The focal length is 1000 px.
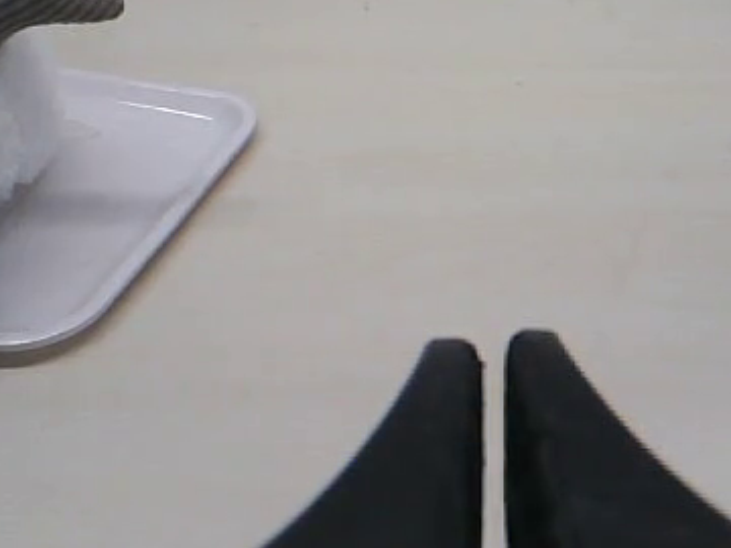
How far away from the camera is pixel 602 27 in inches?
24.03

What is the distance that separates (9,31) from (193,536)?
20.8cm

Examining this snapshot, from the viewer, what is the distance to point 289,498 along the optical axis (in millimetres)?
345

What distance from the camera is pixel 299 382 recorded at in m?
0.385

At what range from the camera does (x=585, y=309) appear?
0.409m

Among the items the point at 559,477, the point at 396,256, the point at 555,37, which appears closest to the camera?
the point at 559,477

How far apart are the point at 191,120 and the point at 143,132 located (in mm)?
25

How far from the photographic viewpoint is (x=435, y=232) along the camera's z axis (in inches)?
17.79

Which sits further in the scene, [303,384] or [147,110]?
[147,110]

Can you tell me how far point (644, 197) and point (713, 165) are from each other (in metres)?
0.049

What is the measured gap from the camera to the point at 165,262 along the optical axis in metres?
0.442

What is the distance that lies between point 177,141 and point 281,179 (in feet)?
0.211

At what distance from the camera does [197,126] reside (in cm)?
52.6

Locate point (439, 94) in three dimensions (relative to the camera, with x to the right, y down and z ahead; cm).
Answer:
(4.1, -10.0, 54.8)

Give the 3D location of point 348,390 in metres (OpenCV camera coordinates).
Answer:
(-0.006, 0.043, 0.380)

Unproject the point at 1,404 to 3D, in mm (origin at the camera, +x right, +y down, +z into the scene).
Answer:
(-130, 46, 383)

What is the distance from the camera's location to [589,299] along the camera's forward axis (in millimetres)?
414

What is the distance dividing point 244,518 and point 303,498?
20mm

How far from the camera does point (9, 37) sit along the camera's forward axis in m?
0.407

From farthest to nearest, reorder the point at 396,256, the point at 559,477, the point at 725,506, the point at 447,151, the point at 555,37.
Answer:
the point at 555,37 → the point at 447,151 → the point at 396,256 → the point at 725,506 → the point at 559,477

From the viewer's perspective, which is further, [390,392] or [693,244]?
[693,244]

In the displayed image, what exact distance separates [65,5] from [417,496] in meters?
0.365

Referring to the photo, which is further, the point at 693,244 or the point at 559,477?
the point at 693,244
